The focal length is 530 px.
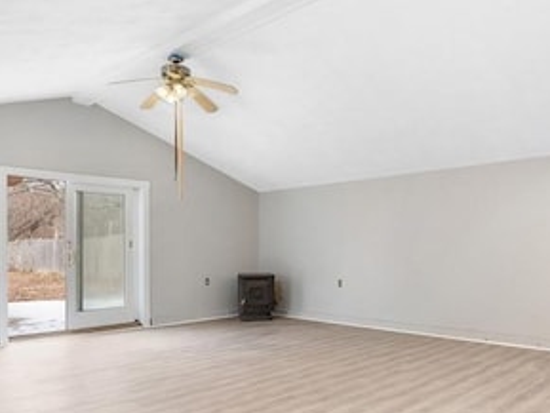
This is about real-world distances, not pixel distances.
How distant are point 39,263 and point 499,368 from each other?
30.9 feet

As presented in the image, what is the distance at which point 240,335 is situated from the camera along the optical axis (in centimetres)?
633

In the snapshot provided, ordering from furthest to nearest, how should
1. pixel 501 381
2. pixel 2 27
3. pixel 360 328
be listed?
pixel 360 328 → pixel 501 381 → pixel 2 27

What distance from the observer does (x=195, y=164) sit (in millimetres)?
7778

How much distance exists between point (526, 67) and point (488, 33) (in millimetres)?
537

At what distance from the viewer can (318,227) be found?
7.66 metres

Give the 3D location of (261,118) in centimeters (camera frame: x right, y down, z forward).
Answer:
(-13, -97, 609)

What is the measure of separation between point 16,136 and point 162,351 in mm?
2908

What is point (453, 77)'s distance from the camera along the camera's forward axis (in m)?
4.44

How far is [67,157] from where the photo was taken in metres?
6.50

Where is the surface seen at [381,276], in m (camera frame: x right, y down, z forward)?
(1.42, 0.95, 6.82)

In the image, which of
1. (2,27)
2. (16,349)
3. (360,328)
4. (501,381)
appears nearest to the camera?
(2,27)

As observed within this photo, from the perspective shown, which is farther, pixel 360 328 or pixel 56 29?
pixel 360 328

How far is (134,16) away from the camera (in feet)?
11.7

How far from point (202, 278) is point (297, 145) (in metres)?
2.51

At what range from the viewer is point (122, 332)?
6683 millimetres

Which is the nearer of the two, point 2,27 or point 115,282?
point 2,27

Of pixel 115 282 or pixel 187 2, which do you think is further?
pixel 115 282

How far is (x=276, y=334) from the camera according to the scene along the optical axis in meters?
6.45

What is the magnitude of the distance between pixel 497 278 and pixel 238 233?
400 centimetres

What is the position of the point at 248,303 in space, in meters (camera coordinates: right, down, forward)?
(-0.37, 1.44, 7.60)

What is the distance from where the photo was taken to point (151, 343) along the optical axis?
5.91m

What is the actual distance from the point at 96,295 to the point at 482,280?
476 centimetres
